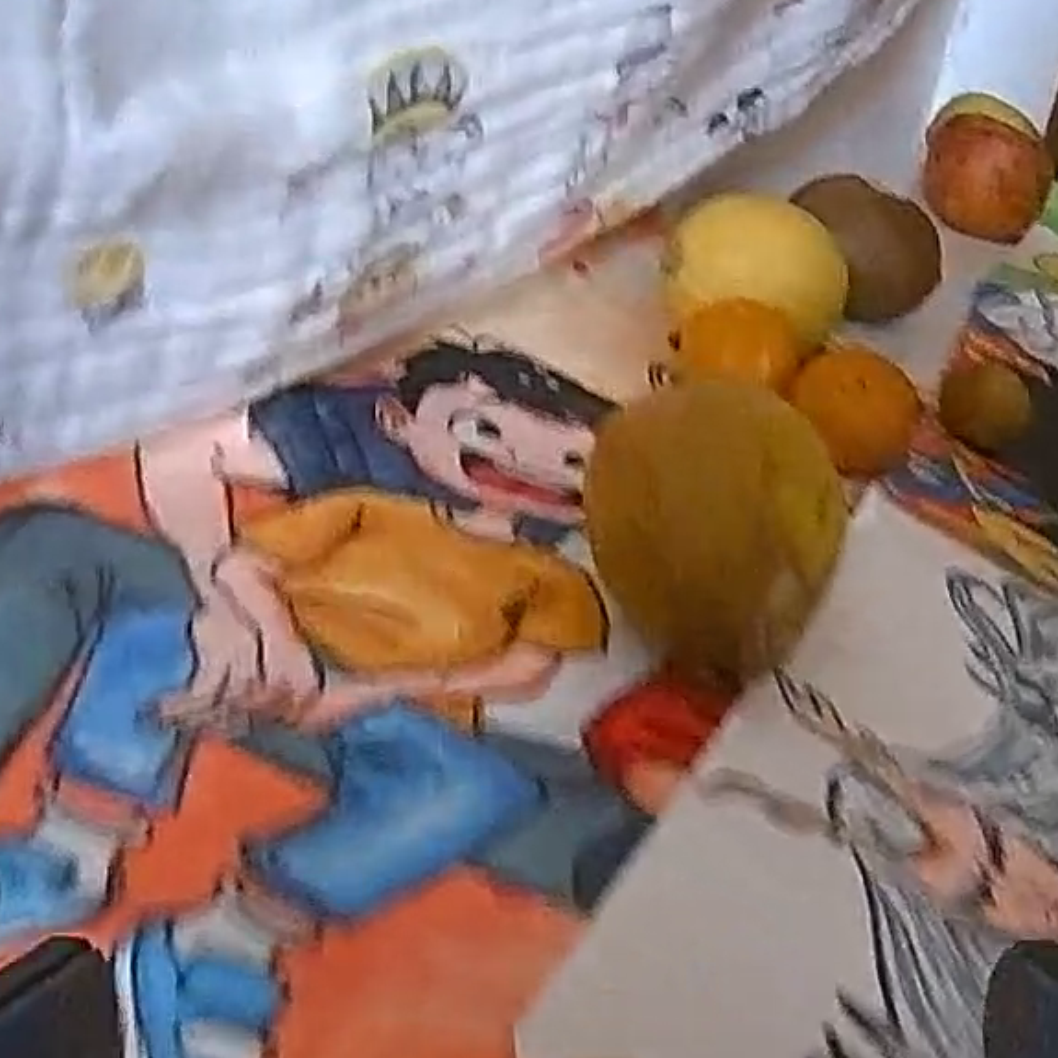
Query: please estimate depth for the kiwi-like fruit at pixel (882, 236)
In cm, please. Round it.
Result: 46
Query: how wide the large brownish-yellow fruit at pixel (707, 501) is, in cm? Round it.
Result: 5
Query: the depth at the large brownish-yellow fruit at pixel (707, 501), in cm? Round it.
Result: 26
